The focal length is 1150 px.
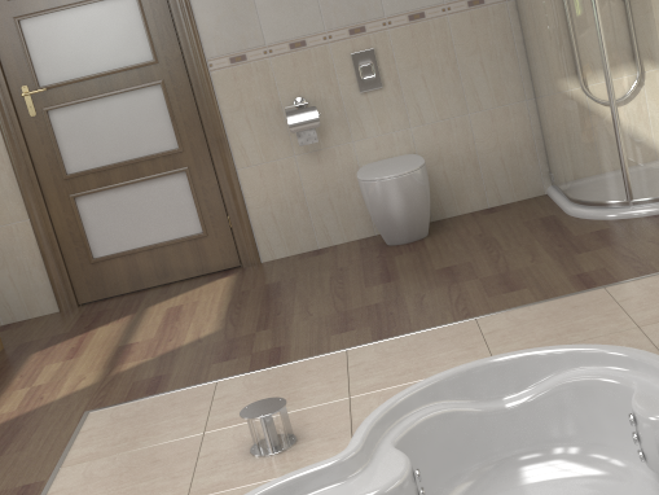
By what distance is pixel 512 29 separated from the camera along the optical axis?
5.72 metres

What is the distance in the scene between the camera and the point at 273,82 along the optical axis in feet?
18.9

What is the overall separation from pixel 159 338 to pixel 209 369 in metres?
0.66

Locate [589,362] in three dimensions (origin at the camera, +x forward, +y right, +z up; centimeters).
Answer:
(367, 84, -37)

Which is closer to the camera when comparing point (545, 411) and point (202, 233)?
point (545, 411)

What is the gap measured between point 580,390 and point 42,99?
10.9ft

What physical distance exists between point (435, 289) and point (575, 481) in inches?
50.9

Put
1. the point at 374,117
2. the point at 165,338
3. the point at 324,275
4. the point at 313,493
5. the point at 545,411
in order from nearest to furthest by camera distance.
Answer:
the point at 313,493 → the point at 545,411 → the point at 165,338 → the point at 324,275 → the point at 374,117

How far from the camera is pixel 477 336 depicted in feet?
13.5

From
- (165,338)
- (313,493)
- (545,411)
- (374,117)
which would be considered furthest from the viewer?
(374,117)

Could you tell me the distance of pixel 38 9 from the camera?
18.7 ft

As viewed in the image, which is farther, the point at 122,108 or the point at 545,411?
the point at 122,108

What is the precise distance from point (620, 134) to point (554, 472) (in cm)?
187

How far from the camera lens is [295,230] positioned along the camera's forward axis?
5.95m

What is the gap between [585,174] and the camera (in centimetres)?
523

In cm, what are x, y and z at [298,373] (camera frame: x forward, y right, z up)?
(420, -11, -46)

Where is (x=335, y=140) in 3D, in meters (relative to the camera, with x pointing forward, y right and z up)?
(5.85, 0.04, 0.54)

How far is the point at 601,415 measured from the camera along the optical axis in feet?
12.0

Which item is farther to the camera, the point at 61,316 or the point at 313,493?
the point at 61,316

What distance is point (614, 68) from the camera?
4.95 metres

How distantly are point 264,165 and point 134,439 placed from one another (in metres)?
2.21

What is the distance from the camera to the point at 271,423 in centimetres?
354

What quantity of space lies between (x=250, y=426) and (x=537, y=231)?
84.0 inches
